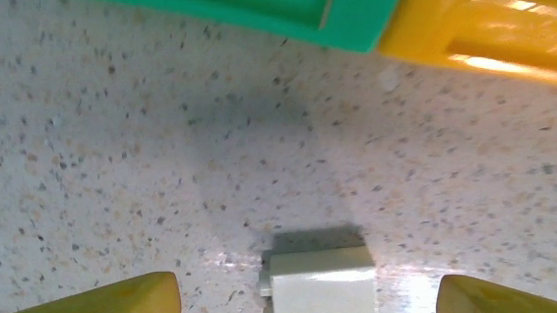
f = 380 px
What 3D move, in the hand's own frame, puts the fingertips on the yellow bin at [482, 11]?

Using the gripper's own axes, the move from the fingertips to the yellow bin at [482, 11] is 4.1 centimetres to the right, 6.2 centimetres up and 2.9 centimetres forward.

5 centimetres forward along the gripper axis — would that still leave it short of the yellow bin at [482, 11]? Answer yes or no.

no

